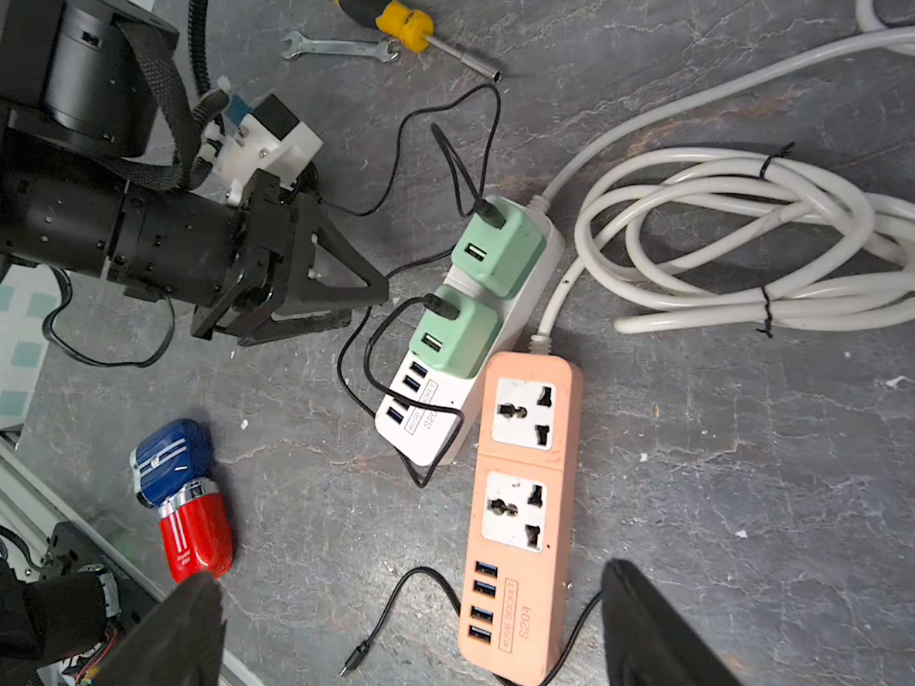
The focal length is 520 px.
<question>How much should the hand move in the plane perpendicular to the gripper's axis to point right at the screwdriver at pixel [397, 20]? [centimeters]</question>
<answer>0.9 cm left and 10.3 cm up.</answer>
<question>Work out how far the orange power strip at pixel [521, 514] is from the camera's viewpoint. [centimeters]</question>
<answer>Approximately 27.9 cm.</answer>
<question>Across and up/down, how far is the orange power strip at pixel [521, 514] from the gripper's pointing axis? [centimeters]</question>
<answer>6.1 cm right and 12.4 cm down.</answer>
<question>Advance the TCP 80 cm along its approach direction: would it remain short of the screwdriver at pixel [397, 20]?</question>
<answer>No.</answer>
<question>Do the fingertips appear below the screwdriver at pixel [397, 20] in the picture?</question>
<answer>Yes.</answer>
